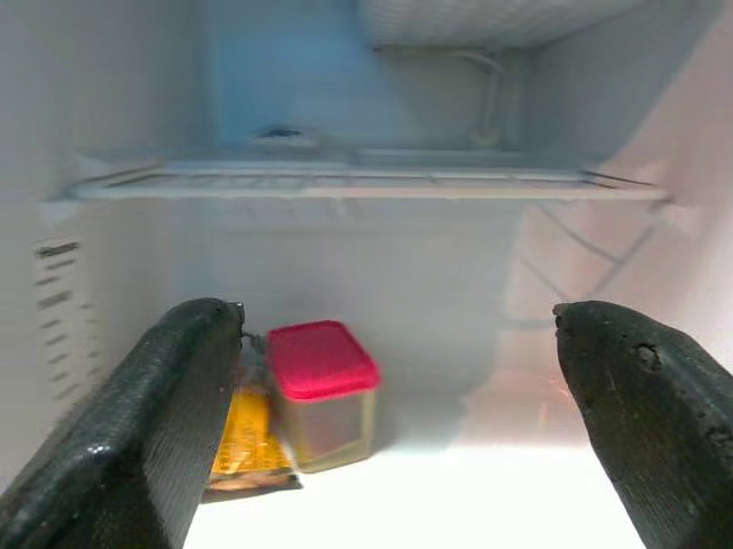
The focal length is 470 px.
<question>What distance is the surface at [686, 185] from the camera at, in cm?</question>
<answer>25.1 cm.</answer>
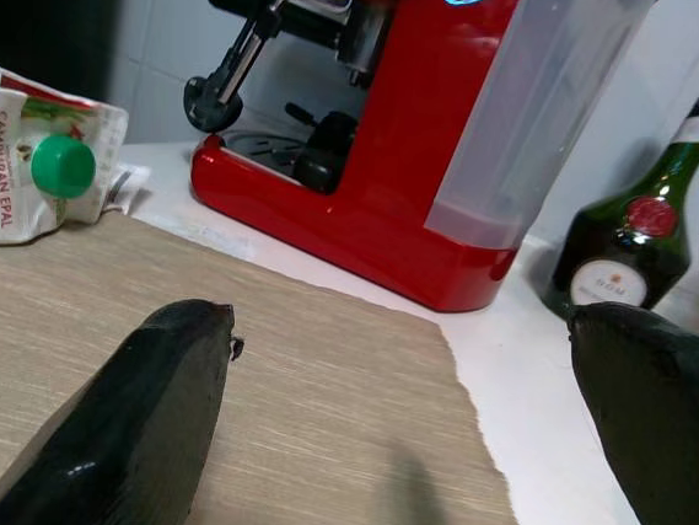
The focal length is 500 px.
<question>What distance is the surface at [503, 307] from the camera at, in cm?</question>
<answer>40.1 cm.</answer>
